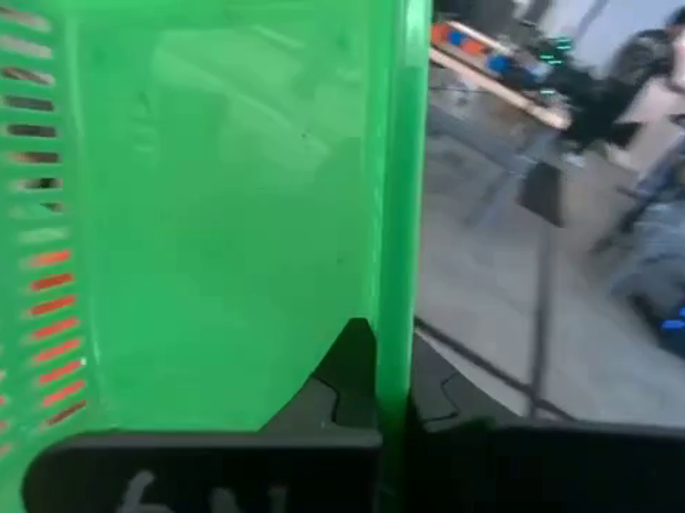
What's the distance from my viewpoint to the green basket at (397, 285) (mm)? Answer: 68 millimetres
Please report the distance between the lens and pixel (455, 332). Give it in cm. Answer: 234.3 centimetres
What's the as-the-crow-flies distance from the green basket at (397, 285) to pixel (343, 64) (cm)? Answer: 11.3 centimetres
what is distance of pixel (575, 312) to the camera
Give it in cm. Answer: 301.4 centimetres
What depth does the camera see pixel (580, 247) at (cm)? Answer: 384.4 centimetres
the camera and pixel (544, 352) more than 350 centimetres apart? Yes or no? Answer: No
